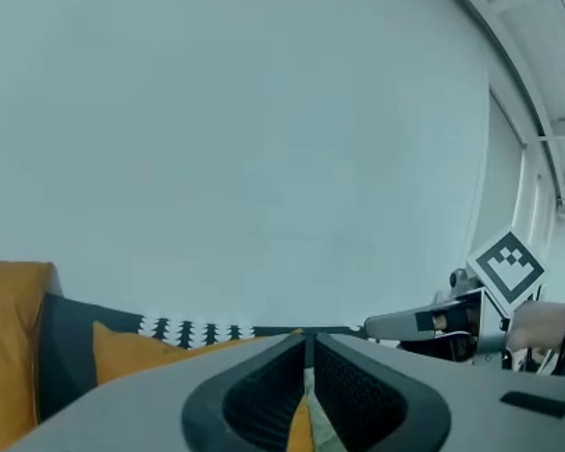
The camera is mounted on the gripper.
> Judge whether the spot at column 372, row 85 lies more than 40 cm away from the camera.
yes
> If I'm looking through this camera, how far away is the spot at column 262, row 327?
0.597 m
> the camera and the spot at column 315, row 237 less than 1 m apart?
yes
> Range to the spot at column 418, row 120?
0.685 m
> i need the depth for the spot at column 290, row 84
0.543 m
